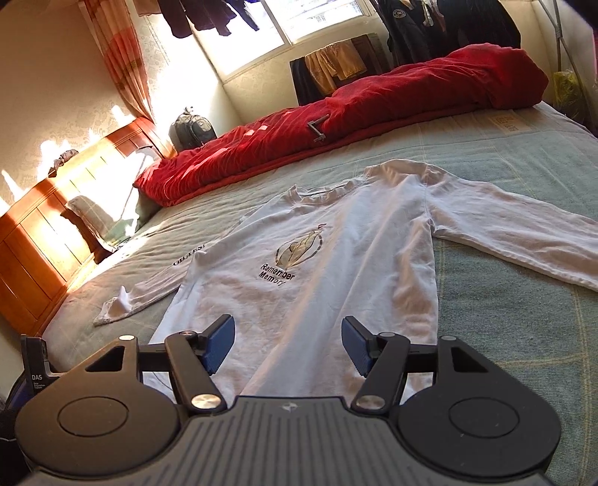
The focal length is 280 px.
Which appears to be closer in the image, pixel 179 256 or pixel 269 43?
pixel 179 256

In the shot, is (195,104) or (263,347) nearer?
(263,347)

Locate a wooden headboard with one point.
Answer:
[40, 224]

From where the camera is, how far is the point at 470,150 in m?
0.445

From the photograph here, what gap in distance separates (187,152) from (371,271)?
5.005 ft

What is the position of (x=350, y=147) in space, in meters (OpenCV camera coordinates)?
(0.173, -0.315, 0.740)

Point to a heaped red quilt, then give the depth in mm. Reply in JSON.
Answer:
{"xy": [373, 112], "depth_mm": 701}

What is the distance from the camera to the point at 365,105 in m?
0.700

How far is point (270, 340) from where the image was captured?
1.023 feet

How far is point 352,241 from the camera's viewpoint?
0.376 metres

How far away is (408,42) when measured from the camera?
1001 millimetres

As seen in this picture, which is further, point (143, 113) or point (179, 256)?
point (143, 113)

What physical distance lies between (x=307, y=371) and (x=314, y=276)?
13.6cm

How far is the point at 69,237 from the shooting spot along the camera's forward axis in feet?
3.504

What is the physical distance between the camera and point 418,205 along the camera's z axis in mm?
366

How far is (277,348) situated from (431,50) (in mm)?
1596

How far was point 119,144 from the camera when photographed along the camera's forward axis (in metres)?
1.385

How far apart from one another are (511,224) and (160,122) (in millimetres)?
2129

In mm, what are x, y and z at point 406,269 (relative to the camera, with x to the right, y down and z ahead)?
(130, 14, 291)
